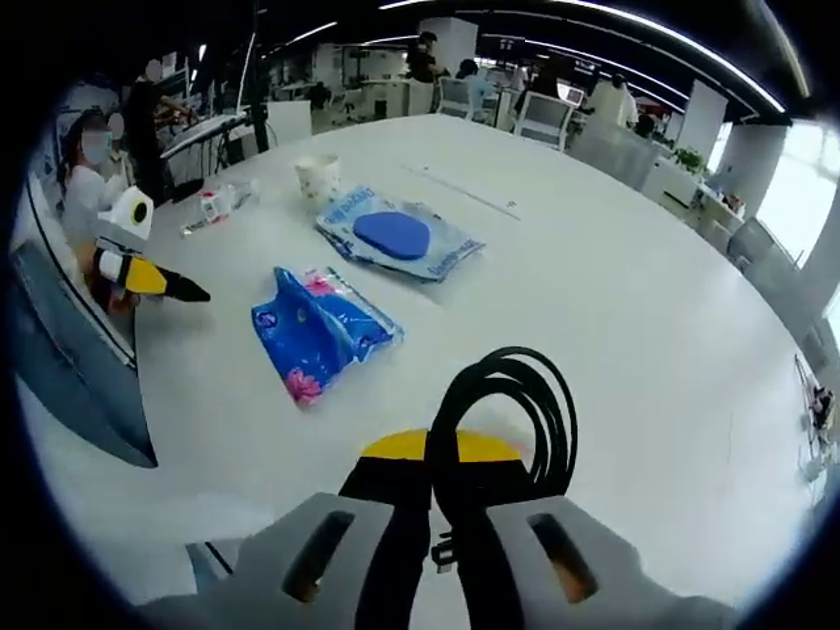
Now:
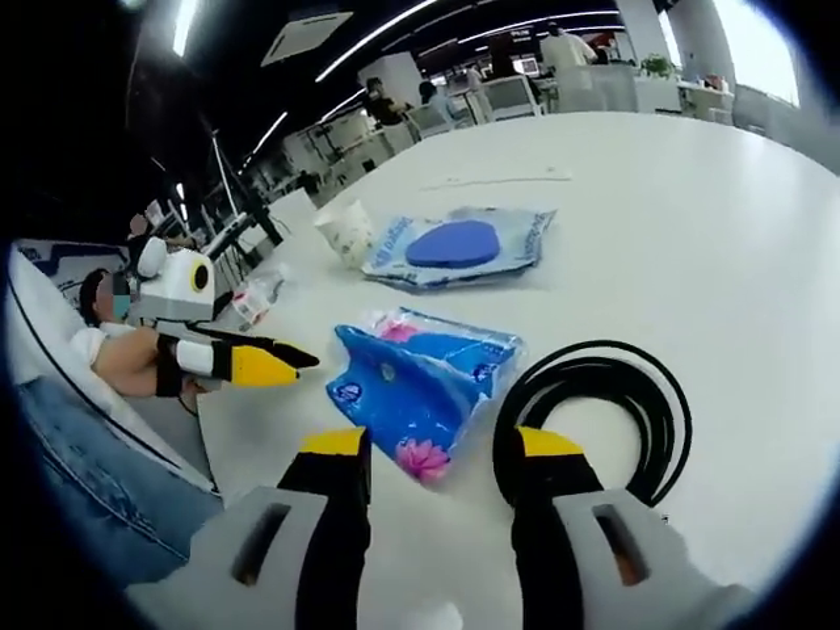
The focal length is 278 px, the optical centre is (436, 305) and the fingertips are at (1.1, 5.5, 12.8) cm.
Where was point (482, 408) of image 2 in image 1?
[352, 366]
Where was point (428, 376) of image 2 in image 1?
[327, 330]
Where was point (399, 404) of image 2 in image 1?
[301, 343]
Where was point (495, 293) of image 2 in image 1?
[401, 287]
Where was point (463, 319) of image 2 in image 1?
[370, 297]
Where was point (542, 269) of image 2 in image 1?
[445, 287]
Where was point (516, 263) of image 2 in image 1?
[426, 273]
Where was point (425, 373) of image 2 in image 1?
[326, 328]
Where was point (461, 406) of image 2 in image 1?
[341, 360]
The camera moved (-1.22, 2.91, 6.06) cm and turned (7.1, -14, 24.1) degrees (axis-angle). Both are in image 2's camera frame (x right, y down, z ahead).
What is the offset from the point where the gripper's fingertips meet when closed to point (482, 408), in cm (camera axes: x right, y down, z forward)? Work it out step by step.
Match in image 1: (352, 366)
Lens distortion: too large to triangulate
Depth ≈ 16.3 cm
Right of the camera ≈ 2.9 cm
Down from the camera ≈ 6.4 cm
Offset = (right, down, depth) - fingertips = (2.9, 6.4, 16.3) - (1.1, 5.5, 12.8) = (1.8, 0.9, 3.5) cm
Would closing now pinch that exact spot? no
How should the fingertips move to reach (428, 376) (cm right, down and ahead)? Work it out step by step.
Match in image 1: (327, 330)
Lens distortion: too large to triangulate
Depth ≈ 16.6 cm
Right of the camera = (x - centre x) * depth / focal length = (428 - 436) * 16.6 / 278 = -0.5 cm
Down from the camera = (y - centre y) * depth / focal length = (376 - 305) * 16.6 / 278 = 4.2 cm
Offset = (right, down, depth) - fingertips = (-0.5, 4.2, 16.6) - (1.1, 5.5, 12.8) = (-1.6, -1.3, 3.8) cm
Would closing now pinch that exact spot? no
